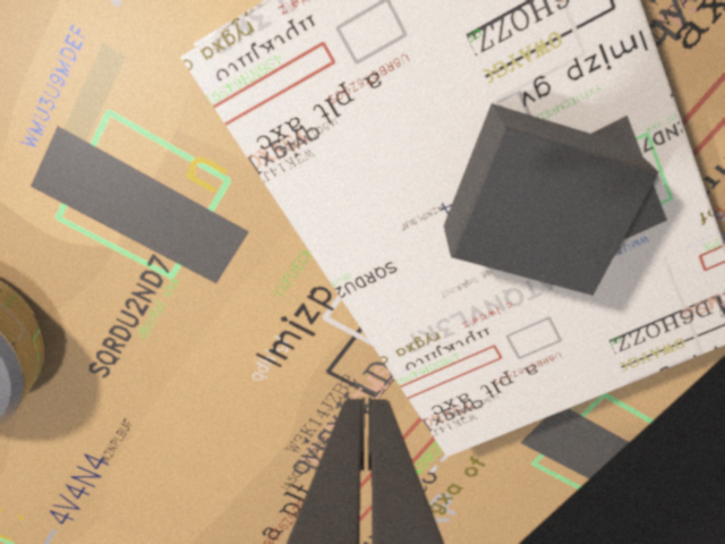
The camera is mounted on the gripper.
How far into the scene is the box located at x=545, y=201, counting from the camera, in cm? ~26.0 centimeters
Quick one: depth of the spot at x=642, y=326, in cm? ~32.3 centimeters
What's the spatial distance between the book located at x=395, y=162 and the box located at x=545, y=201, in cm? ~6.2 centimeters
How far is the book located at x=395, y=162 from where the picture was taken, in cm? ~28.5 centimeters
